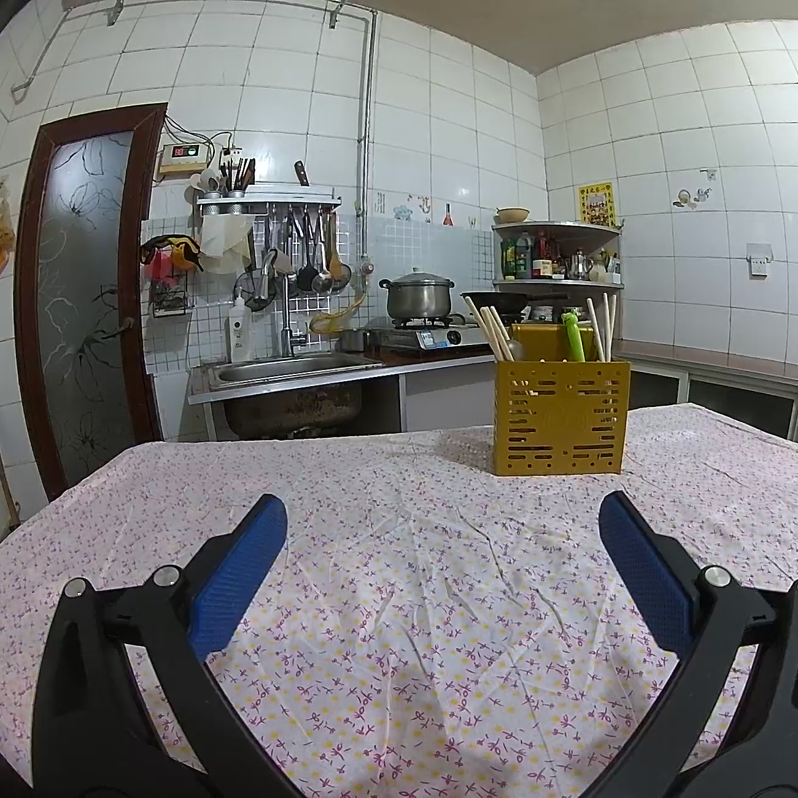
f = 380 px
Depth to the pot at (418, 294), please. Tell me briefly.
Depth: 135.5 centimetres.
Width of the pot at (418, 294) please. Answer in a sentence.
I'd estimate 23.0 centimetres.
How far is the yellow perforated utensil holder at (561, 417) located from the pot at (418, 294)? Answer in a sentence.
It comes to 105.1 centimetres.
